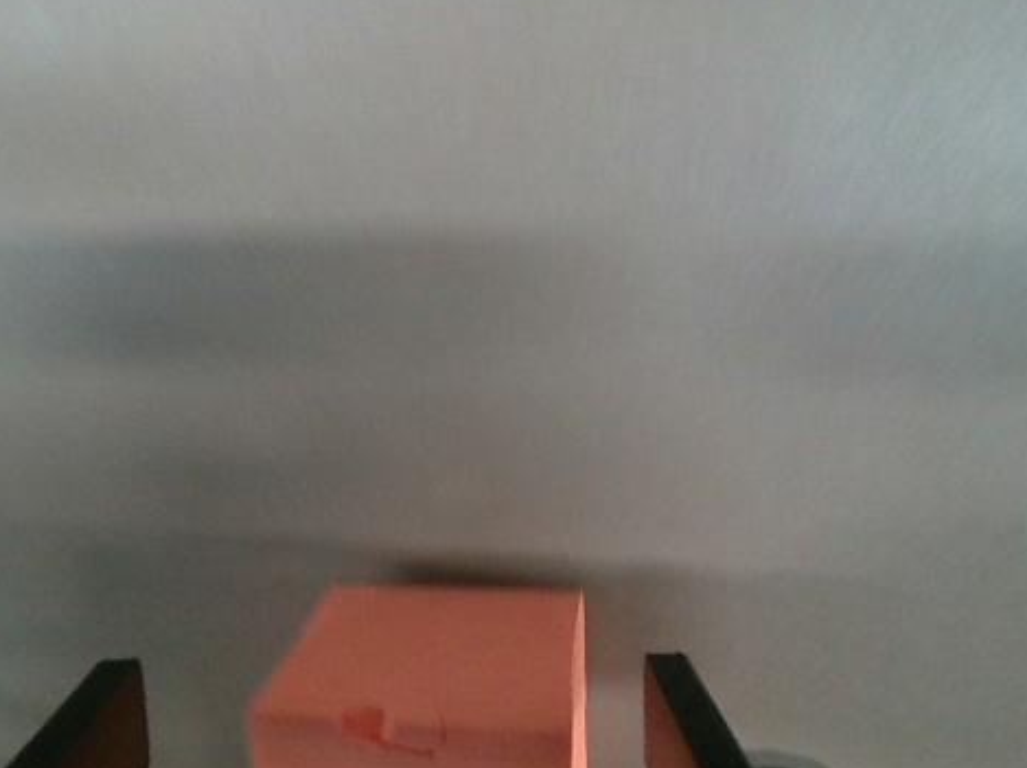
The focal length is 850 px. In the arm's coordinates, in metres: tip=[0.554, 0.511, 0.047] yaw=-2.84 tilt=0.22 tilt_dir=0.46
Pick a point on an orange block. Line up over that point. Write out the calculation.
Orange block: at (421, 740)
Where the gripper would land: (396, 670)
Error right in the image ≈ 0.010 m
Error up in the image ≈ -0.001 m
Image right, in the arm's axes = (cos(yaw), sin(yaw)) = (cos(-2.84), sin(-2.84)) = (-0.955, -0.297)
Image up, in the arm's axes = (-sin(yaw), cos(yaw)) = (0.297, -0.955)
Move = error right × image right + error up × image up = 0.010 × (-0.955, -0.297) + (-0.001) × (0.297, -0.955) = (-0.010, -0.002) m
Goal = tip + move = (0.554, 0.511) + (-0.010, -0.002) = (0.544, 0.509) m
Distance to move = √((-0.010)² + (-0.002)²) = 0.010 m
Lined up already (within 0.02 m)? 0.010 < 0.02, so yes
